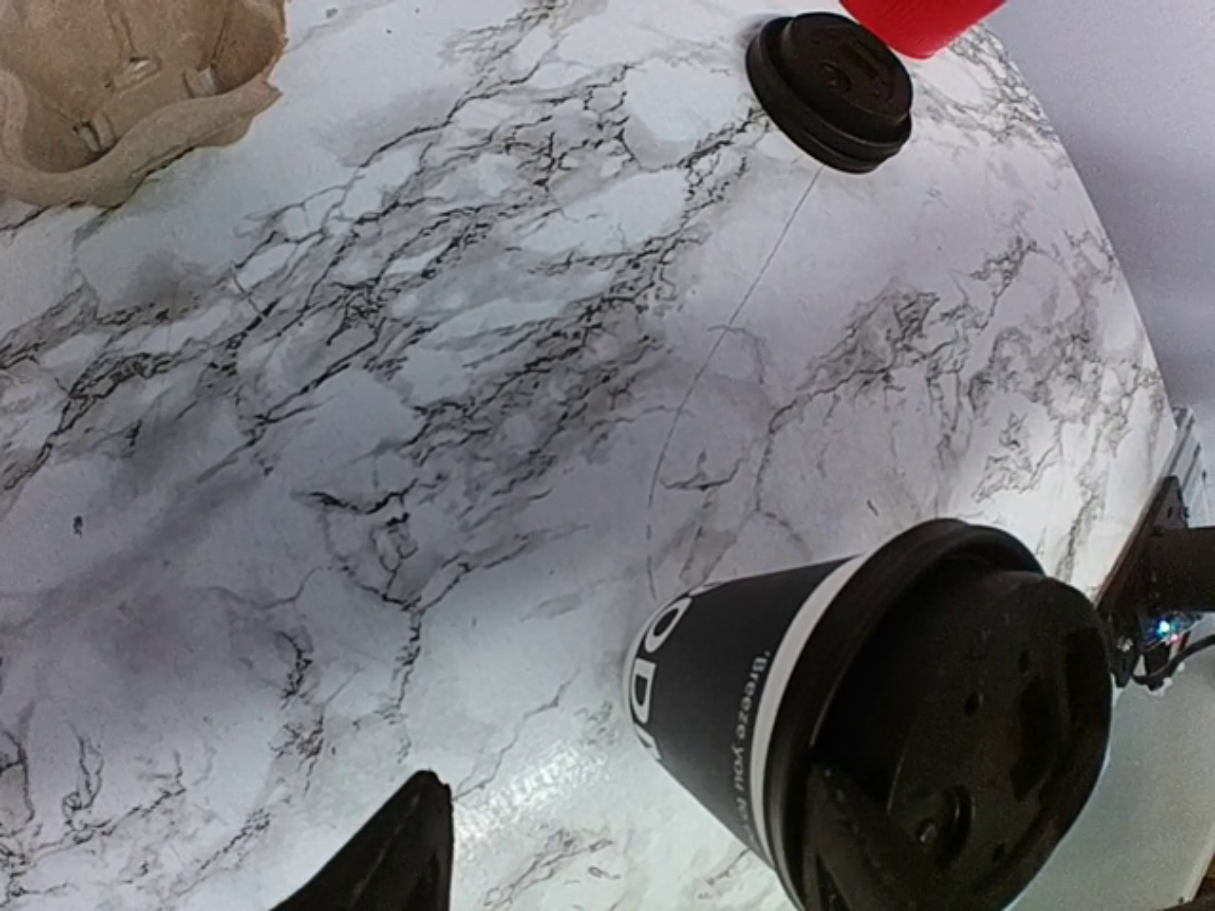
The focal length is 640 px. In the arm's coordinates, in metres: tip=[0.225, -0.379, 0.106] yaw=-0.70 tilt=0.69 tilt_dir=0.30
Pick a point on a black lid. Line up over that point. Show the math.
Black lid: at (832, 86)
Where the gripper would land: (494, 689)
Error right in the image ≈ 0.138 m
Error up in the image ≈ 0.240 m
Image right, in the arm's axes = (cos(yaw), sin(yaw)) = (cos(-0.70), sin(-0.70)) = (0.765, -0.644)
Image up, in the arm's axes = (-sin(yaw), cos(yaw)) = (0.644, 0.765)
Move = error right × image right + error up × image up = 0.138 × (0.765, -0.644) + 0.240 × (0.644, 0.765) = (0.260, 0.095) m
New position = tip + move = (0.225, -0.379) + (0.260, 0.095) = (0.485, -0.284) m
Distance to move = √(0.260² + 0.095²) = 0.277 m
Lined up before moving (within 0.02 m)? 0.277 ≥ 0.02, so no
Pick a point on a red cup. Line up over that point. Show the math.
Red cup: at (914, 27)
Where the gripper would land: (494, 689)
Error right in the image ≈ 0.231 m
Error up in the image ≈ 0.339 m
Image right, in the arm's axes = (cos(yaw), sin(yaw)) = (cos(-0.70), sin(-0.70)) = (0.765, -0.644)
Image up, in the arm's axes = (-sin(yaw), cos(yaw)) = (0.644, 0.765)
Move = error right × image right + error up × image up = 0.231 × (0.765, -0.644) + 0.339 × (0.644, 0.765) = (0.395, 0.111) m
New position = tip + move = (0.225, -0.379) + (0.395, 0.111) = (0.620, -0.268) m
Distance to move = √(0.395² + 0.111²) = 0.410 m
Lined up before moving (within 0.02 m)? 0.410 ≥ 0.02, so no
